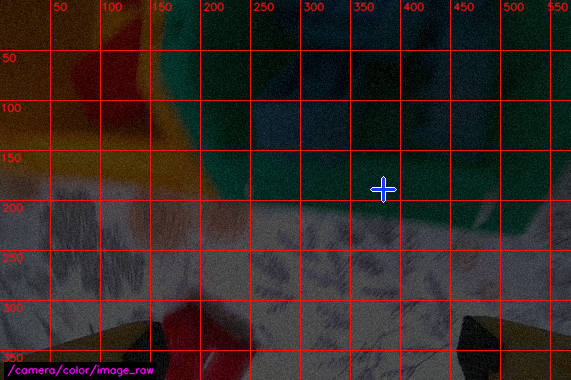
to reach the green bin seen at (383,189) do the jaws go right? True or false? True.
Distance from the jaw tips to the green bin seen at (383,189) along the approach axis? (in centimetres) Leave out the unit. 5
